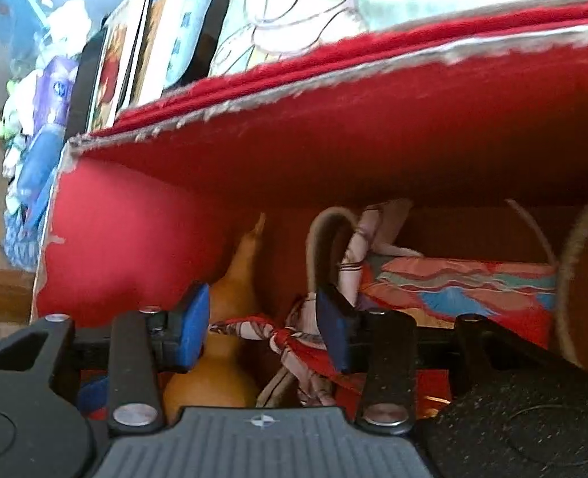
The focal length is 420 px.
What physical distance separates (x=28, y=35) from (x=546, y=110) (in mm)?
828

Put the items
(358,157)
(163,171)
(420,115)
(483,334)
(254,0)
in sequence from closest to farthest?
(483,334) < (420,115) < (358,157) < (163,171) < (254,0)

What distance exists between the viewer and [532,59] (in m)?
0.074

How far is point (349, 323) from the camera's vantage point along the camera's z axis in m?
0.100

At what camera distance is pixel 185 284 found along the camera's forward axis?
0.264m

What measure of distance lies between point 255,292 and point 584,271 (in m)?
0.187

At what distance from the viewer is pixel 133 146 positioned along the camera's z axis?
0.578ft

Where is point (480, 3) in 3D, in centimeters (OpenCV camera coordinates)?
(11.6, -13.6, 21.0)

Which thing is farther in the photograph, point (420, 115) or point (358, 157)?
point (358, 157)

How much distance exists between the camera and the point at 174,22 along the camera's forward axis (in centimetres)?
45.1

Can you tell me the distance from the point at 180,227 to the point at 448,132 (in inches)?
7.28

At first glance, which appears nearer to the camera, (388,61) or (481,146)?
(388,61)

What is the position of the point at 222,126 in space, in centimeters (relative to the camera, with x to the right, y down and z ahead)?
(-2.4, -3.8, 13.8)

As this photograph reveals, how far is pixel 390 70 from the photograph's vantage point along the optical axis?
91 mm

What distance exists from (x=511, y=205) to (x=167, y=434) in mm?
165

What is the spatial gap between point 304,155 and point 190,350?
0.090 metres

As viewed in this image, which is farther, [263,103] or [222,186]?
[222,186]

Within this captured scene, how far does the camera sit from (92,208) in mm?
211

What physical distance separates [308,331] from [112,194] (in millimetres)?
129

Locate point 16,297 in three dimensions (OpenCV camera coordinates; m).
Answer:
(-1.613, 0.391, 2.109)

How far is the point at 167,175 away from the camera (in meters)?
0.226

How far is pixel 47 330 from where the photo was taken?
7.9cm

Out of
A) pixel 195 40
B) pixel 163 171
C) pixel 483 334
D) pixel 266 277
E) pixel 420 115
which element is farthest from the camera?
pixel 195 40
